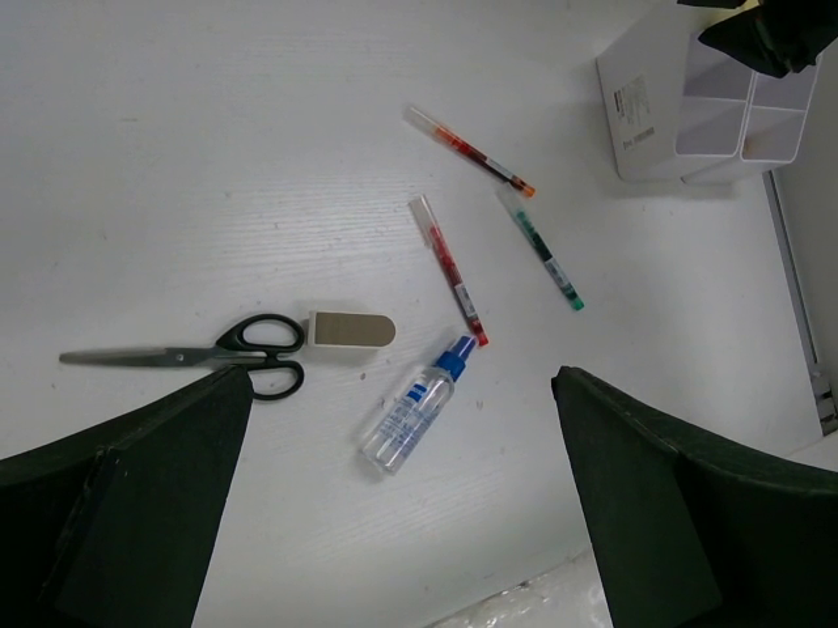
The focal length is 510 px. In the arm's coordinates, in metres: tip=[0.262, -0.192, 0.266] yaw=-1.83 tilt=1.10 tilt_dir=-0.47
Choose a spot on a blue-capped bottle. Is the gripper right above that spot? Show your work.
Blue-capped bottle: pixel (402, 428)
Going straight down, the gripper lands at: (282, 396)
Gap right in the picture ≈ 0.089 m
Gap up in the picture ≈ -0.024 m
Picture right, in the arm's axes = (cos(yaw), sin(yaw)) = (cos(-1.83), sin(-1.83)) = (-0.256, -0.967)
Picture up, in the arm's axes = (-sin(yaw), cos(yaw)) = (0.967, -0.256)
Move = gap right * picture right + gap up * picture up = 0.089 * (-0.256, -0.967) + (-0.024) * (0.967, -0.256) = (-0.046, -0.080) m
Goal = tip + move = (0.262, -0.192) + (-0.046, -0.080) = (0.216, -0.272) m
Length of the move = sqrt((-0.046)^2 + (-0.080)^2) = 0.092 m
Lined up (within 0.02 m)? 0.092 >= 0.02, so no
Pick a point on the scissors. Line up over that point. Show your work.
Scissors: pixel (231, 349)
Going straight down, the gripper lands at: (282, 396)
Gap right in the picture ≈ -0.038 m
Gap up in the picture ≈ 0.032 m
Picture right, in the arm's axes = (cos(yaw), sin(yaw)) = (cos(-1.83), sin(-1.83)) = (-0.256, -0.967)
Picture up, in the arm's axes = (-sin(yaw), cos(yaw)) = (0.967, -0.256)
Move = gap right * picture right + gap up * picture up = -0.038 * (-0.256, -0.967) + 0.032 * (0.967, -0.256) = (0.041, 0.029) m
Goal = tip + move = (0.262, -0.192) + (0.041, 0.029) = (0.303, -0.163) m
Length of the move = sqrt(0.041^2 + 0.029^2) = 0.050 m
Already lined up (within 0.02 m)? 0.050 >= 0.02, so no
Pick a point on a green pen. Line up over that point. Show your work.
Green pen: pixel (507, 195)
Going straight down, the gripper lands at: (282, 396)
Gap right in the picture ≈ 0.198 m
Gap up in the picture ≈ 0.188 m
Picture right, in the arm's axes = (cos(yaw), sin(yaw)) = (cos(-1.83), sin(-1.83)) = (-0.256, -0.967)
Picture up, in the arm's axes = (-sin(yaw), cos(yaw)) = (0.967, -0.256)
Move = gap right * picture right + gap up * picture up = 0.198 * (-0.256, -0.967) + 0.188 * (0.967, -0.256) = (0.131, -0.240) m
Goal = tip + move = (0.262, -0.192) + (0.131, -0.240) = (0.393, -0.432) m
Length of the move = sqrt(0.131^2 + (-0.240)^2) = 0.273 m
Already lined up (within 0.02 m)? 0.273 >= 0.02, so no
